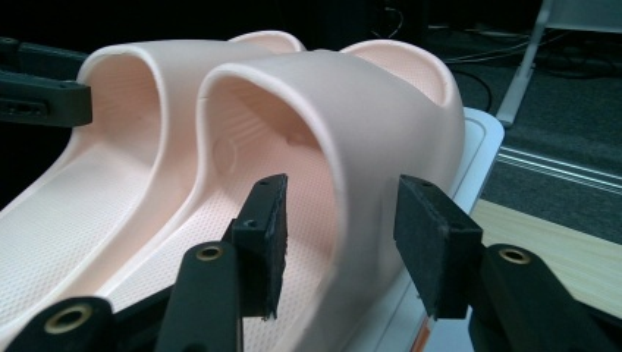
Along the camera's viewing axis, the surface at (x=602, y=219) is 1006 millimetres out.
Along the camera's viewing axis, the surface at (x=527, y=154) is 1222 millimetres out.
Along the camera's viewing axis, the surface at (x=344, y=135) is 86 millimetres out.
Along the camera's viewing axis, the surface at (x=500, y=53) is 1650 millimetres out.
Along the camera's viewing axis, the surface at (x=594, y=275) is 298 millimetres out.
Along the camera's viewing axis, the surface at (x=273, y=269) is 76 millimetres out.
